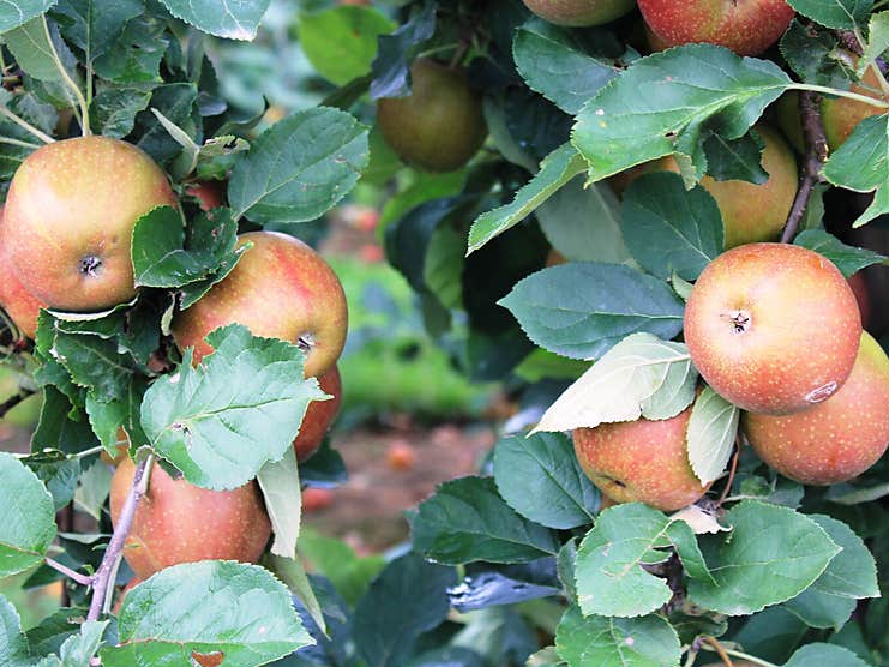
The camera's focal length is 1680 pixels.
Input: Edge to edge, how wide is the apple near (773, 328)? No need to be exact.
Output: 3 inches
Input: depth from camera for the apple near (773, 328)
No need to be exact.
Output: 28 inches
